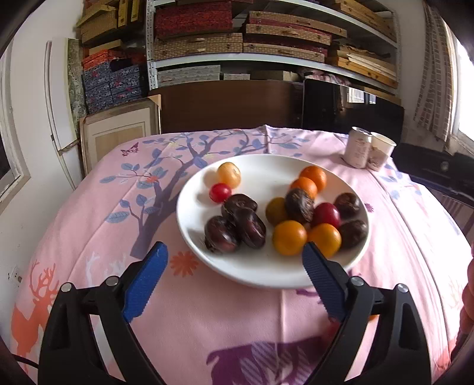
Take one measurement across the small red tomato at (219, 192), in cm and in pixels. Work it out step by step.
Real size ~ 3.0 cm
Edge pixels: (212, 200), (227, 185)
Size in the image = sqrt((227 - 212)**2 + (200 - 185)**2) = 21 px
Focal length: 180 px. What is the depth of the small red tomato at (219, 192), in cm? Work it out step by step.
Distance from the camera = focal length * real size / size in the image = 180 * 3.0 / 21 = 25.7 cm
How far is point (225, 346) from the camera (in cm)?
11.8
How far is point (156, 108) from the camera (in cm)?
92.1
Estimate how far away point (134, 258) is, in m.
0.187
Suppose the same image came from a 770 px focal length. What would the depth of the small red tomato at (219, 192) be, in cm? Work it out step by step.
Distance from the camera = focal length * real size / size in the image = 770 * 3.0 / 21 = 110.0 cm
